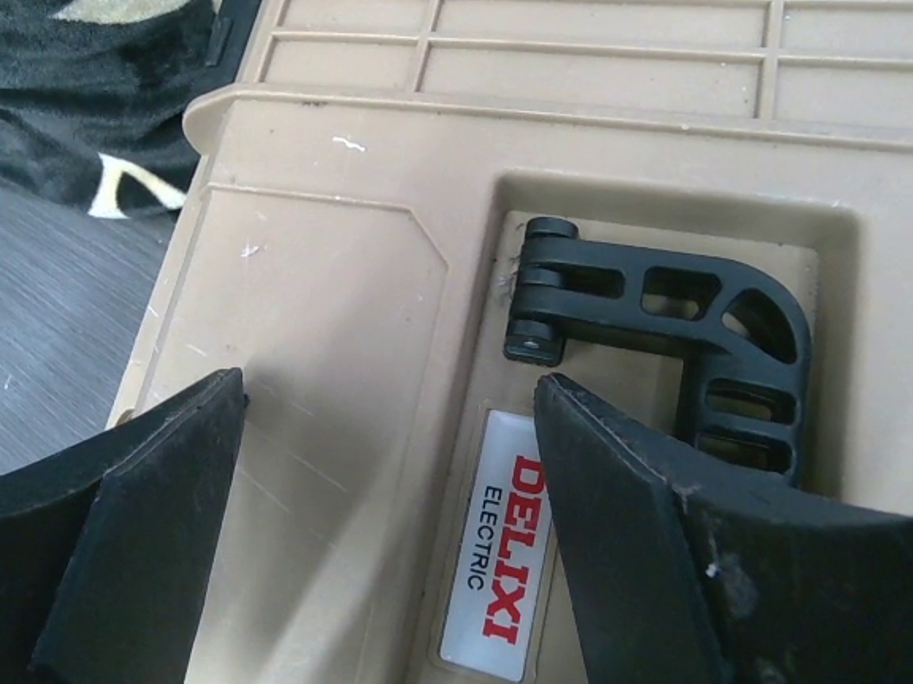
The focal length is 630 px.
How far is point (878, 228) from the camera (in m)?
0.14
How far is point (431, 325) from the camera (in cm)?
15.4
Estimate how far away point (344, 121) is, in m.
0.18
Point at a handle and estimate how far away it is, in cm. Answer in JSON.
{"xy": [676, 328], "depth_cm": 13.7}
